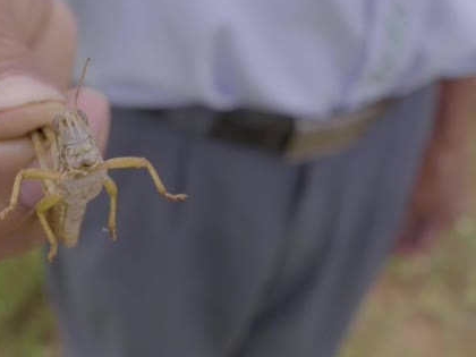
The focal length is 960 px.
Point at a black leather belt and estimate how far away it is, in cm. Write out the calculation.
Position in the image: (283, 130)
Edges: (154, 115), (383, 112)
Size in pixels = √((383 − 154)² + (115 − 112)²) = 229 px
Actual size ≈ 18.0 cm
Distance = focal length × actual size ÷ size in pixels = 960 × 18.0 ÷ 229 = 75.5 cm
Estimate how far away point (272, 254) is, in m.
0.810
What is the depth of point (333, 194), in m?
0.800
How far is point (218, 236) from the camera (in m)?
0.807
